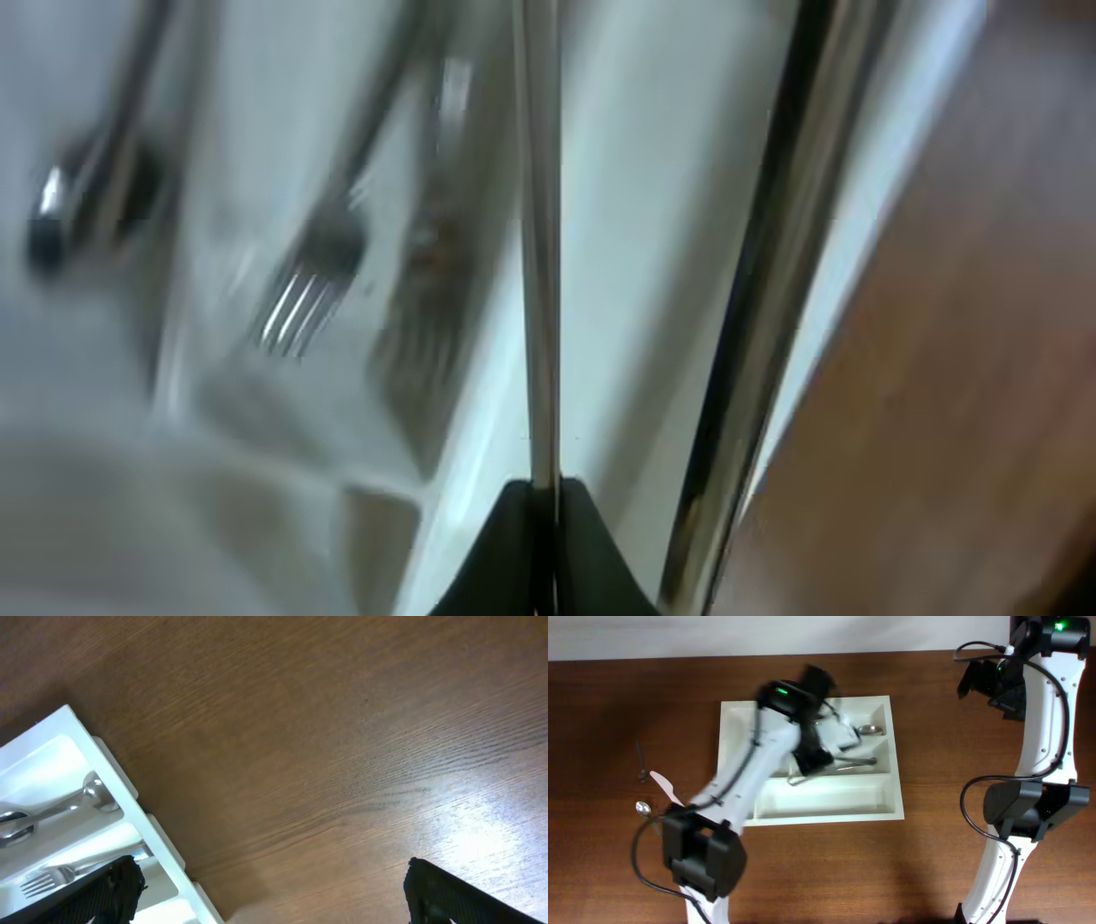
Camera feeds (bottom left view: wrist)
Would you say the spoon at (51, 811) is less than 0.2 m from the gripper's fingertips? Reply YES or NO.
NO
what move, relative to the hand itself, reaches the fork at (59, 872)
0.267 m left, 0.190 m down and 0.186 m forward
